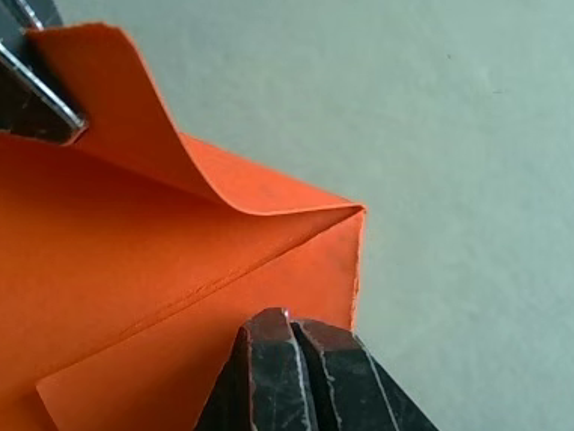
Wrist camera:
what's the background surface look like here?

It's a plain, pale grey-green flat surface.

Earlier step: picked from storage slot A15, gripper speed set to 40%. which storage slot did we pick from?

It was picked from slot A15.

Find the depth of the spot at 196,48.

Approximately 143 millimetres.

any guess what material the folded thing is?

It looks like paper or thin card.

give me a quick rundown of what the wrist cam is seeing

A folded orange piece comes in from the left and ends in a pointed corner near the middle of the view. Dark, worn gripper tips show at the upper left and at the bottom, and the one at the upper left is up against a raised flap. The rest of the view is a plain pale surface.

